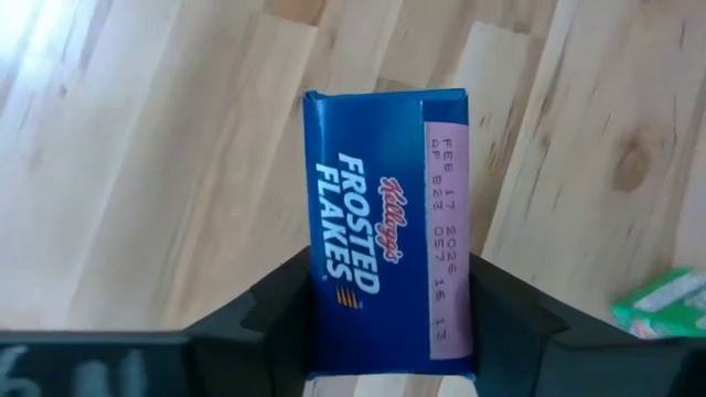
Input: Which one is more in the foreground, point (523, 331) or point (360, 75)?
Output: Point (523, 331).
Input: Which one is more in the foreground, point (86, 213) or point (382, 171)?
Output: Point (382, 171).
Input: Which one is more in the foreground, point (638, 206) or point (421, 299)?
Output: Point (421, 299).
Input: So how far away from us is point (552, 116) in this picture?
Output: Around 207 millimeters.
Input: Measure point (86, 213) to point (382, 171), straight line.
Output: Around 225 millimeters.
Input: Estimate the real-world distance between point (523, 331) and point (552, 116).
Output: Around 180 millimeters.
